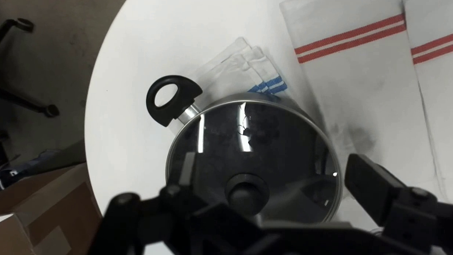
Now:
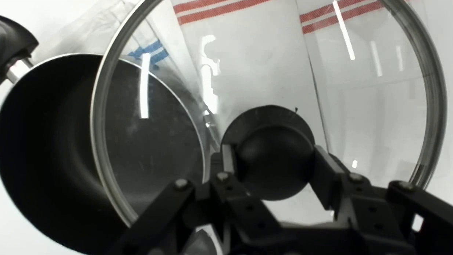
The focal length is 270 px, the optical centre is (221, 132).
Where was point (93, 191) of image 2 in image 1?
hidden
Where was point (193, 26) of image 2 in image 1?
[312, 63]
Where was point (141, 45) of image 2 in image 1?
[264, 79]
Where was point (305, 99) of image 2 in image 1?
[413, 120]
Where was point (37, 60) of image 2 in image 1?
hidden
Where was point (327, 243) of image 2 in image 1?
on the gripper
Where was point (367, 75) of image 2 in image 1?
out of view
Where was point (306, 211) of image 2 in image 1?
hidden
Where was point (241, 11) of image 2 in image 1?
[356, 48]
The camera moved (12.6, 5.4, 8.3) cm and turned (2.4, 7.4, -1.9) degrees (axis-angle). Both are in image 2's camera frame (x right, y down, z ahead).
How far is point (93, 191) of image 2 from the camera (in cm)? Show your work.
In image 1: hidden, so can't triangulate
Estimated depth ≈ 40.9 cm
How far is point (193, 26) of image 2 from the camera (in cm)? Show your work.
In image 1: (312, 63)
Lens distortion: small
Corrected for the turn = (312, 63) rotated by (-2.4, -7.4, 1.9) degrees = (276, 79)
Disparity in x = 276 − 193 = 83 px
Pixels from centre = 276 − 221 = 55 px
Depth = (focal length × move right − pixels from centre × move ahead) ÷ disparity = (270 × 12.6 − 55 × 8.3) ÷ 83 = (3402 − 456.5) ÷ 83 = 2945.5 ÷ 83 = 35.5 cm
